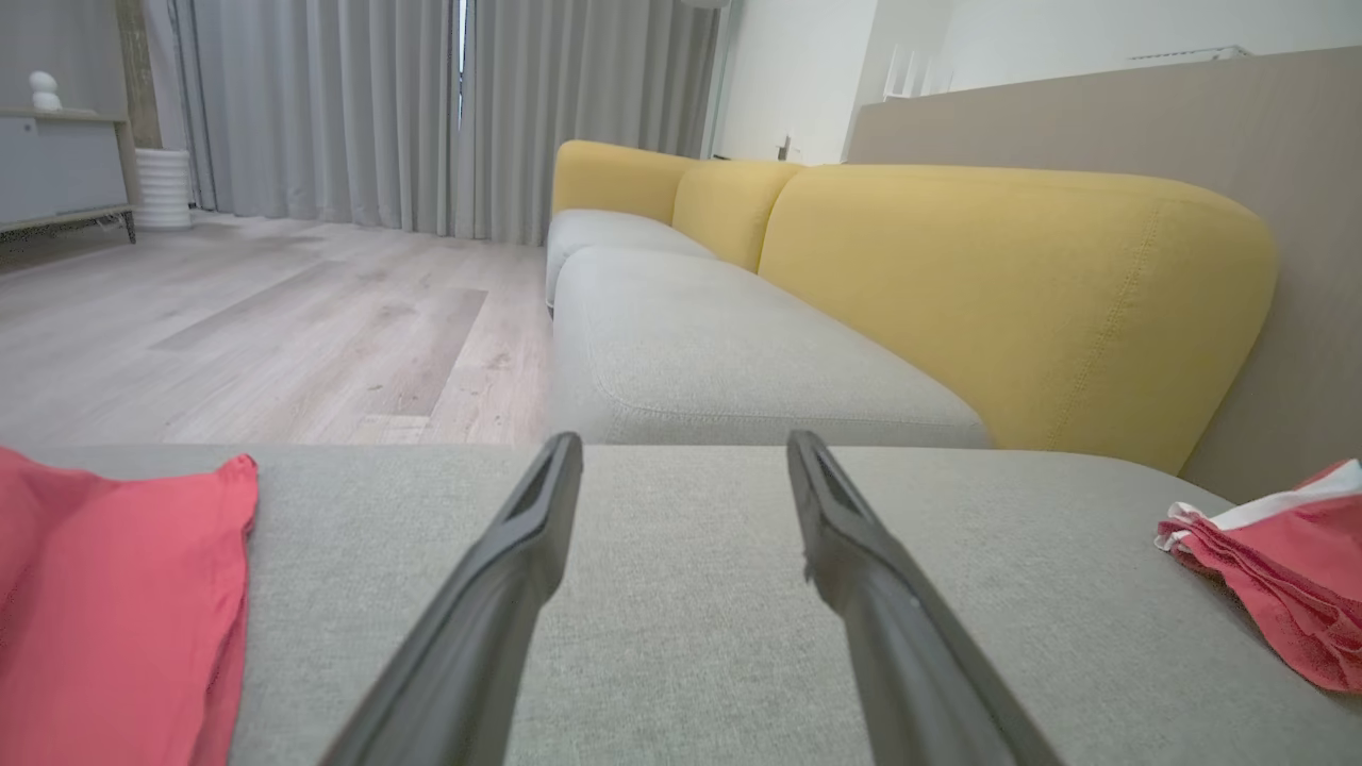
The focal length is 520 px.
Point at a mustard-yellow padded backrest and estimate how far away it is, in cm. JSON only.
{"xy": [1066, 288], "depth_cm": 66.7}
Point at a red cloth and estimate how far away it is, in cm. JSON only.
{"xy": [120, 549], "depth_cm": 22.3}
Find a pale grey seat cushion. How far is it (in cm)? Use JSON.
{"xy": [702, 360], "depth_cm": 66.2}
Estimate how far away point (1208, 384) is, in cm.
68.2
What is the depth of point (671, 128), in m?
3.335
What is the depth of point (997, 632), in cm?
25.5
